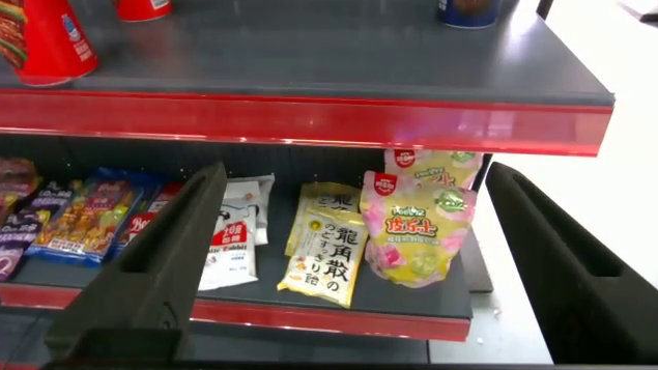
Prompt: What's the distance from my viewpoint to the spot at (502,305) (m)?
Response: 1.106 m

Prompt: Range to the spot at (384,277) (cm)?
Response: 62.0 cm

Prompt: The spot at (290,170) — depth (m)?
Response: 0.773 m

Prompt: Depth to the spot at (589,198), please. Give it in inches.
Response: 55.6 in

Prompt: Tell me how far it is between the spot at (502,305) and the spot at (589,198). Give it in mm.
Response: 691 mm

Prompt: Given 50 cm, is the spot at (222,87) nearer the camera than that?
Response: yes

